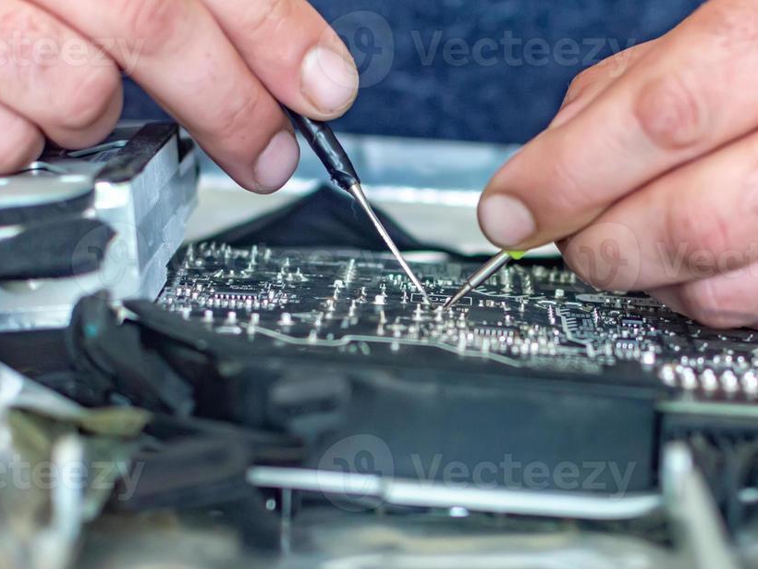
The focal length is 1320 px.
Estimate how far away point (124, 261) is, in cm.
22.5
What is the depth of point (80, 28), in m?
0.26
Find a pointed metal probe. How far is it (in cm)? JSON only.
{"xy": [348, 181], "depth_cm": 29.6}
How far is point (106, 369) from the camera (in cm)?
20.4
